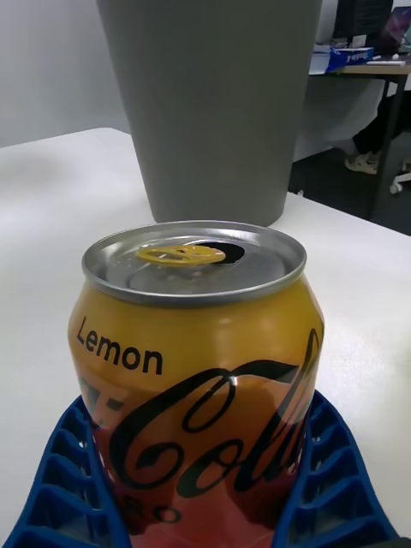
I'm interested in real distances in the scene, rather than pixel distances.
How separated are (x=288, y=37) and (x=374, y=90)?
289.5 centimetres

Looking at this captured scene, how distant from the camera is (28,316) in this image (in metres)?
0.271

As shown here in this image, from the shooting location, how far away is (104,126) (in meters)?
1.500

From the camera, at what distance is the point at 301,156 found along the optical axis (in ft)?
8.593

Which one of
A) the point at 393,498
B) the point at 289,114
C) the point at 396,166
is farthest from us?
the point at 396,166

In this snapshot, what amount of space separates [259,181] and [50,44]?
1.311 m

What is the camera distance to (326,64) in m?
1.537

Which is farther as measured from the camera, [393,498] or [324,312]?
[324,312]

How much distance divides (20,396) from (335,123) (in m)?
2.923

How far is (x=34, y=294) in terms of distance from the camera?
0.972 feet

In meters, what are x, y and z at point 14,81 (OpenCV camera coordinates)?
(-0.675, -0.704, 1.199)

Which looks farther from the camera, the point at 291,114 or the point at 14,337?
the point at 291,114

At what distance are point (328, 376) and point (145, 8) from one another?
0.283 m

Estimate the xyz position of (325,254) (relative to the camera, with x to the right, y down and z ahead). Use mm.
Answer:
(117, -21, 317)

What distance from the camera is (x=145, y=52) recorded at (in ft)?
0.865

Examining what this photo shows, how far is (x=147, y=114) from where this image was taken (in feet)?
0.996

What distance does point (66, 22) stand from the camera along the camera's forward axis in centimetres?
121.4
